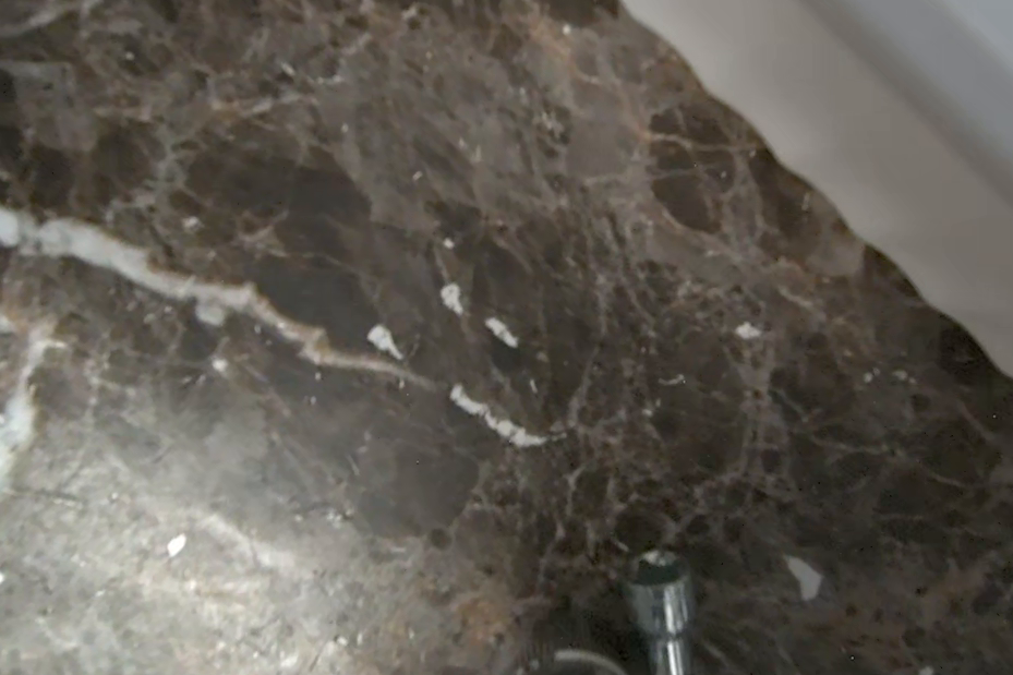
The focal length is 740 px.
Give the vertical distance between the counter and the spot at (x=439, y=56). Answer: 0.0 centimeters
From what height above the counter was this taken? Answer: 12.2 centimeters
